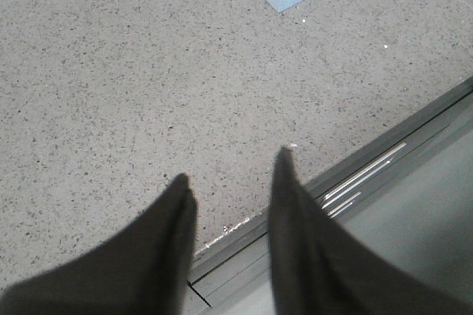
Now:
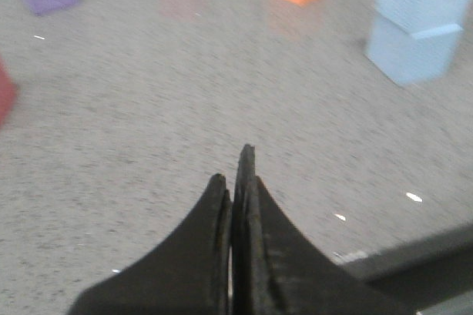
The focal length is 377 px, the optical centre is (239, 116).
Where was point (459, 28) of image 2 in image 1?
out of view
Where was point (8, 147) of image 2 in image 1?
out of view
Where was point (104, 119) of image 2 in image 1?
out of view
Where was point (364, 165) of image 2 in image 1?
[247, 120]
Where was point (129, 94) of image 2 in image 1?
out of view
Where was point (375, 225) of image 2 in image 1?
[258, 184]
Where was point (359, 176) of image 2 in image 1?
[242, 134]
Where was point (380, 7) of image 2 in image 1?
out of view
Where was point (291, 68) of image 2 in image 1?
[165, 12]
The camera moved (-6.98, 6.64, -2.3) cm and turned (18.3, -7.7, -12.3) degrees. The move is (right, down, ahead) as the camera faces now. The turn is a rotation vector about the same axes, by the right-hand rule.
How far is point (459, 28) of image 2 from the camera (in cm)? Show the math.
In image 1: out of view, so can't triangulate
Depth by eye ≈ 38.1 cm
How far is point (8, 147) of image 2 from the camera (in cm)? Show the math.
In image 1: out of view, so can't triangulate
Depth by eye ≈ 33.2 cm
